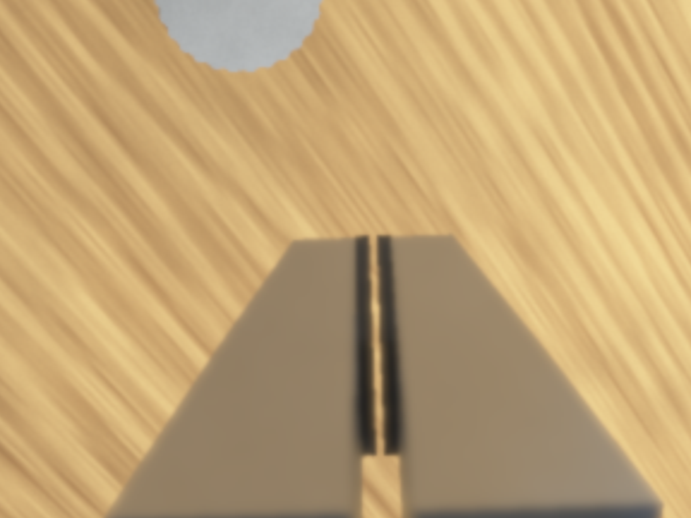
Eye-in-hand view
### I want to know how far pixel (116, 310) is from the camera.
Pixel (116, 310) sits about 27.6 cm away.

### From the camera, how far is pixel (423, 125)?
Maybe 27.2 cm.

### Depth of pixel (195, 149) from the viewer?
Estimated at 26.3 cm.

### What's the depth of pixel (166, 171) in this frame?
Somewhere near 26.4 cm.

